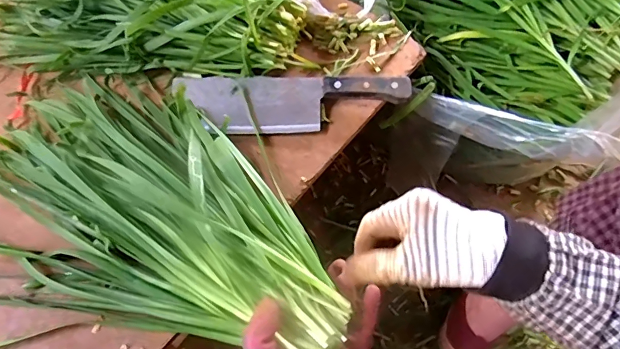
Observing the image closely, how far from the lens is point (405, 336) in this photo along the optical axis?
748mm

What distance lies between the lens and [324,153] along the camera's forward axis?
484 mm

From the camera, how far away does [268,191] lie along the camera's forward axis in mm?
408

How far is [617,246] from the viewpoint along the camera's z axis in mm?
483

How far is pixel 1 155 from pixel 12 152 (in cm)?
1.1

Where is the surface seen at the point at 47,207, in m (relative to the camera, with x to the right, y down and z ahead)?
(-0.264, 0.034, 0.440)

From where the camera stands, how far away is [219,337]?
37.8 cm

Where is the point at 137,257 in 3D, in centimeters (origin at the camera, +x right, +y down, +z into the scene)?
(-16.0, 7.7, 40.6)

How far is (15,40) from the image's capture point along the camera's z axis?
1.762 ft

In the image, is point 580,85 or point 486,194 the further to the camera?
point 486,194

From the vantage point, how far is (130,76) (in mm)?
520

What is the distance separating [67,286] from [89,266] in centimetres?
2.7

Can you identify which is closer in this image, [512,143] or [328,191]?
[512,143]

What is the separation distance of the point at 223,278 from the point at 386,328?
1.532 feet

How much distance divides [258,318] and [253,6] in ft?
1.083

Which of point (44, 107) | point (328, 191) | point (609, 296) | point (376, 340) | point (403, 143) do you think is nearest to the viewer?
point (609, 296)

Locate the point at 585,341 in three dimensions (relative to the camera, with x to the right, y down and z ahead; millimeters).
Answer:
(189, 114, 300)

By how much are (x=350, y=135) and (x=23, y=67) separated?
39.3 centimetres

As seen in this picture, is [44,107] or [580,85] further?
[580,85]

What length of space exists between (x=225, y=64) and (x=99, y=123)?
6.04 inches

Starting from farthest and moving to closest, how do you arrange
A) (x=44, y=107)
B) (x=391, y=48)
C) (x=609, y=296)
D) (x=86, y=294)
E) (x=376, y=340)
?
(x=376, y=340) → (x=391, y=48) → (x=44, y=107) → (x=86, y=294) → (x=609, y=296)

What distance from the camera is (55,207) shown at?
17.29 inches

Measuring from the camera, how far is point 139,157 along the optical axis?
0.448 metres
